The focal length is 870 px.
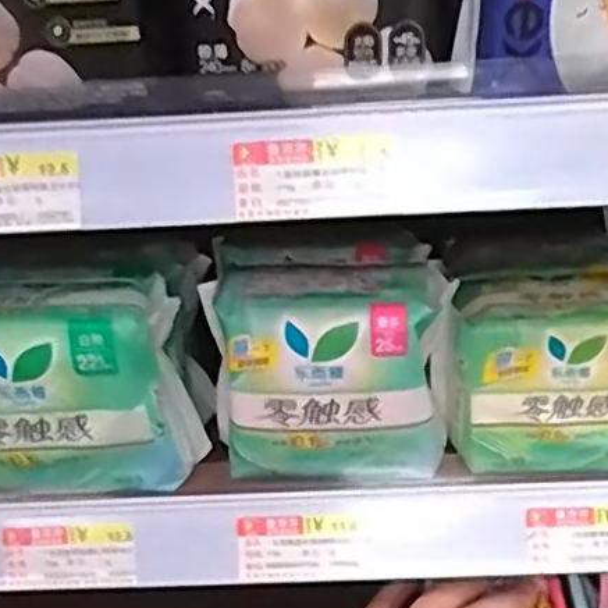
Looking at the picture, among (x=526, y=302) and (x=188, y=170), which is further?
(x=526, y=302)

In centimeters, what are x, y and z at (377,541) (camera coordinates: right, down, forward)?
(3.5, 11.4, 40.7)

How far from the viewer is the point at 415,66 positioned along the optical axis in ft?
1.127

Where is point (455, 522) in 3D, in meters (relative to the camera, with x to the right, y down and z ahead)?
(0.072, 0.104, 0.407)

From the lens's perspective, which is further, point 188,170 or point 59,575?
point 59,575

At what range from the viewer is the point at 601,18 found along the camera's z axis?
1.088 feet

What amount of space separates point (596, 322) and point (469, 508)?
105mm

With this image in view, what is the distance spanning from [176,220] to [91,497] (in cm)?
15.9

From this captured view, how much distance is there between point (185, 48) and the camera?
0.341 m

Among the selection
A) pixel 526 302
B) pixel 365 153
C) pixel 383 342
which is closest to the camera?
pixel 365 153

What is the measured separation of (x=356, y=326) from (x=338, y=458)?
0.075 metres

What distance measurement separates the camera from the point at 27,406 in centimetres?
39.7

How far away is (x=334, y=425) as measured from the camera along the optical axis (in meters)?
0.398

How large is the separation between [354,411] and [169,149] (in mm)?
142

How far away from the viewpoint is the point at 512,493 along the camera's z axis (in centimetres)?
40.7

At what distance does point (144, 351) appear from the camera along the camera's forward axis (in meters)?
0.383

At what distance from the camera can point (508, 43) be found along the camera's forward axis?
33.8 cm

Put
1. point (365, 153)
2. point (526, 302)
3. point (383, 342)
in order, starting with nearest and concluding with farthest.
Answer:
point (365, 153)
point (383, 342)
point (526, 302)

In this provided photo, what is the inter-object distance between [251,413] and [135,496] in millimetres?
73

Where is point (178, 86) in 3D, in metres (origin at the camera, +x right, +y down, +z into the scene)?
(-0.049, -0.085, 0.350)

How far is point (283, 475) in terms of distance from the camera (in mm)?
419

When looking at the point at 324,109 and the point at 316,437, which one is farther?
the point at 316,437

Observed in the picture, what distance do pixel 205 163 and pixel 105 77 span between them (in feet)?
0.180
